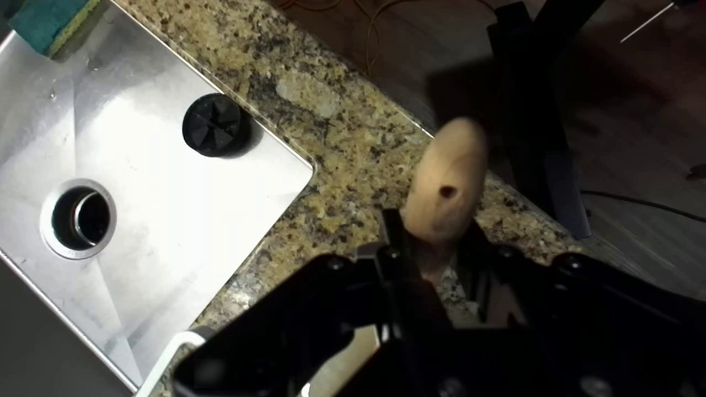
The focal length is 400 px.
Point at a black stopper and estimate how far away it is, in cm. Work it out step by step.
Position in the image: (214, 126)
Opposite edges: (182, 125), (250, 125)
Apparent span = 250 − 182 = 68 px
Physical span ≈ 8.7 cm
Distance from the camera = focal length × physical span / apparent span = 400 × 8.7 / 68 = 51.2 cm
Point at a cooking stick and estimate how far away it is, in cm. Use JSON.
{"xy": [449, 176], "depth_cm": 13.1}
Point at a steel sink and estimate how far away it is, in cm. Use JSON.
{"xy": [165, 182], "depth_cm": 55.4}
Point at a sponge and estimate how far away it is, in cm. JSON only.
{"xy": [52, 25], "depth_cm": 55.5}
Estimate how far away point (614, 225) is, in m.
1.118
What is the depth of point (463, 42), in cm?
119.2
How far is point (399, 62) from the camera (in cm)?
121.9
